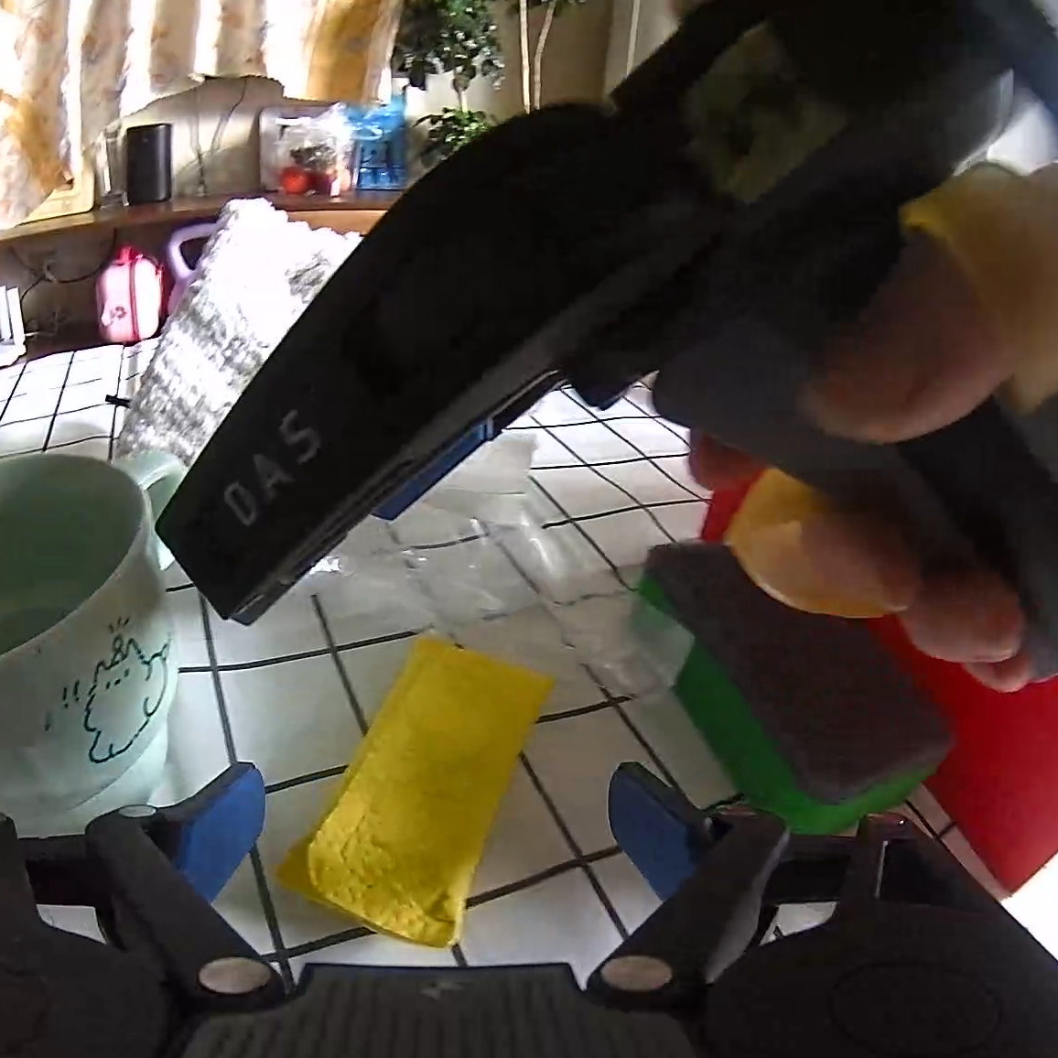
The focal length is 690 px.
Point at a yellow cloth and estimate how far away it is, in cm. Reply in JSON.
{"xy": [395, 848], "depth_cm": 14.7}
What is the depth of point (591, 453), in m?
0.341
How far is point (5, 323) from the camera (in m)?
1.313
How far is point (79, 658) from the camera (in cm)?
11.2
